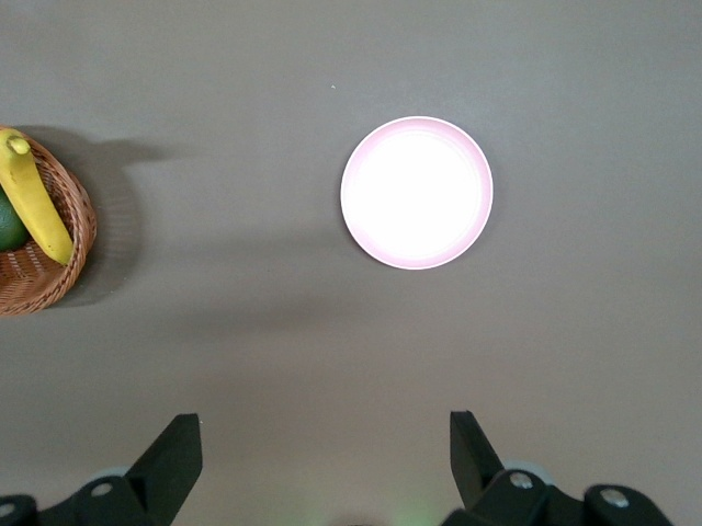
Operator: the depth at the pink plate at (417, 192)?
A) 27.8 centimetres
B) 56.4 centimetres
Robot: B)
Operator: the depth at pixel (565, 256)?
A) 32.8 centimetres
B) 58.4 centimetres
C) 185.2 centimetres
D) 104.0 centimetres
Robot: B)
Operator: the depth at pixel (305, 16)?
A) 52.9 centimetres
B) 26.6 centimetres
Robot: A)
